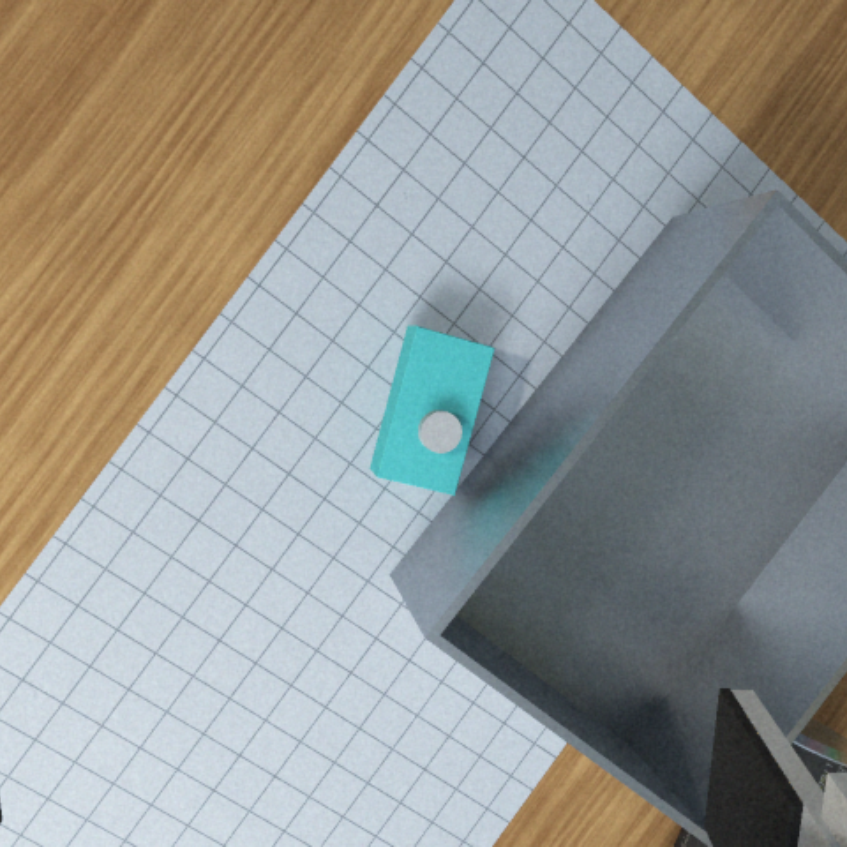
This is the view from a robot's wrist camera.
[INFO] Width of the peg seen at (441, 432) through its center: 1.9 cm
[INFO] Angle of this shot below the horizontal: 77 degrees
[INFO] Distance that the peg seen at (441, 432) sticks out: 0.7 cm
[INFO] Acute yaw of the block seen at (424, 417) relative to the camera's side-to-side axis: 75 degrees
